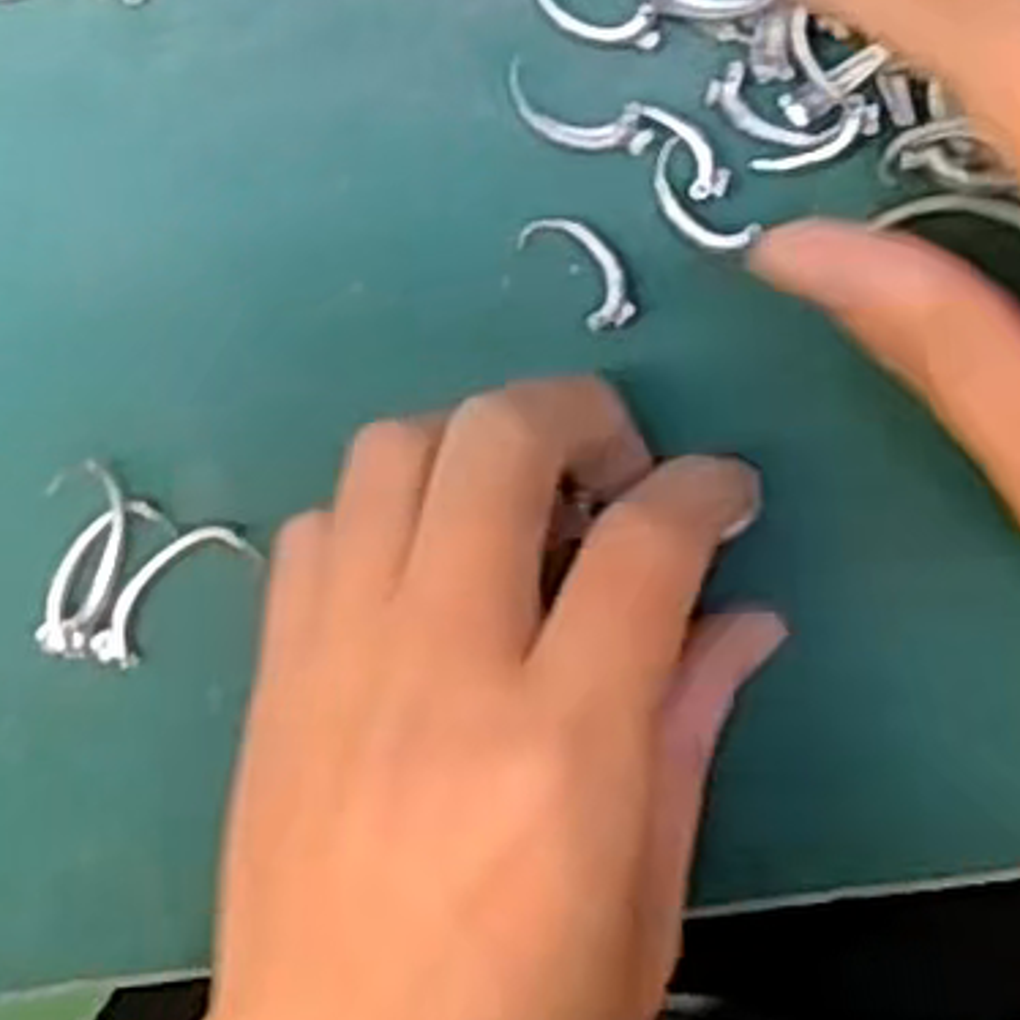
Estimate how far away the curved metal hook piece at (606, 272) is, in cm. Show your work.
Endpoints: (541, 218), (631, 326)
Real span ≈ 2.3 cm
Span in the image = √((631 - 541)² + (326 - 218)²) = 141 px
Focal length ≈ 1680 px
Depth = focal length · real span / span in the image = 1680 · 2.3 / 141 = 27.4 cm
